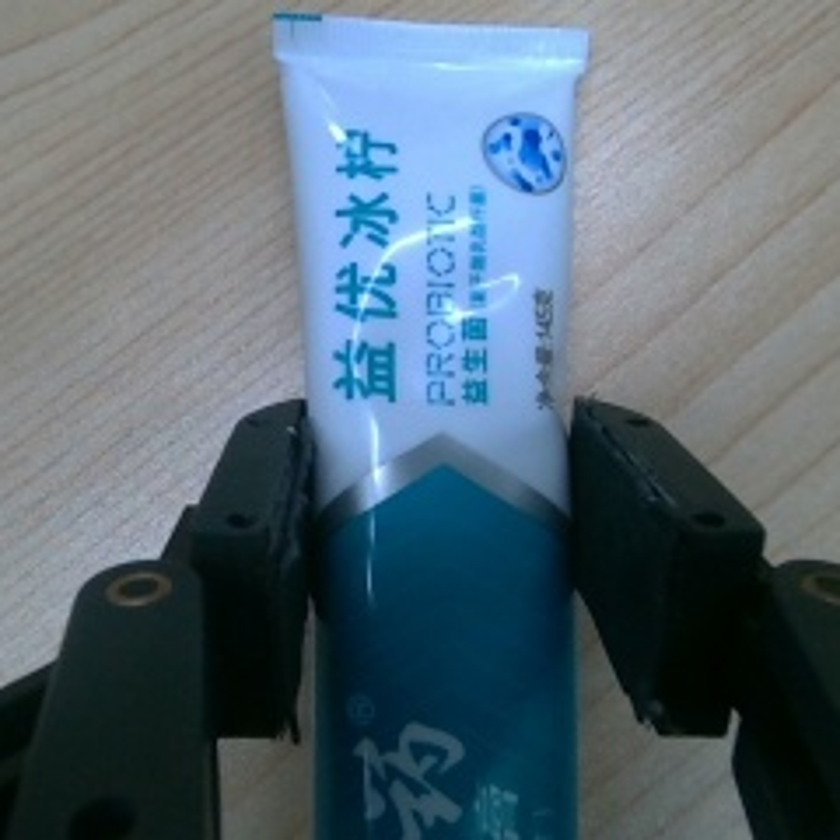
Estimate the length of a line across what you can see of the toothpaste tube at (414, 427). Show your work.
Real size ~ 2.8 cm
Opposite edges: (313, 427), (561, 427)
Size in the image = 561 - 313 = 248 px
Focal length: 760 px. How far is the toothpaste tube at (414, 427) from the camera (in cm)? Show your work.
Depth = focal length * real size / size in the image = 760 * 2.8 / 248 = 8.6 cm
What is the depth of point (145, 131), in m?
0.121
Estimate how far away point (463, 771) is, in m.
0.087
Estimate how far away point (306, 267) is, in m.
0.090
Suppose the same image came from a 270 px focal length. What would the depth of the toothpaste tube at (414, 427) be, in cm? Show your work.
Depth = focal length * real size / size in the image = 270 * 2.8 / 248 = 3.0 cm
